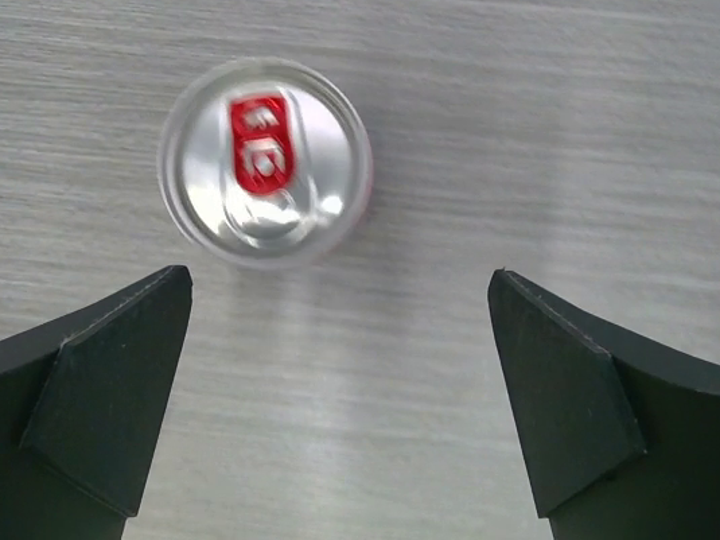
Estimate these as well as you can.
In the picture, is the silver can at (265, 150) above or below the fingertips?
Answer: Above.
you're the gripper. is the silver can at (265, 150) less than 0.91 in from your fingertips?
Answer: No.
